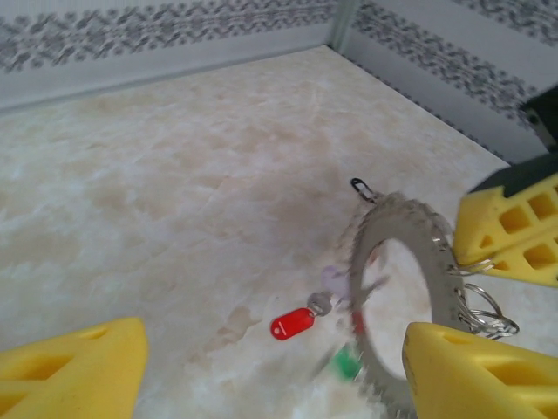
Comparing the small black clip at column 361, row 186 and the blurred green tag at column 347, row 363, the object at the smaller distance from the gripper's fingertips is the blurred green tag.
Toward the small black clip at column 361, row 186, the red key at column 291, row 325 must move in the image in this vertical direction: up.
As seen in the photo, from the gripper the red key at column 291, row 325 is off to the right.
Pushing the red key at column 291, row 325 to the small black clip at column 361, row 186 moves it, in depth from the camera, farther
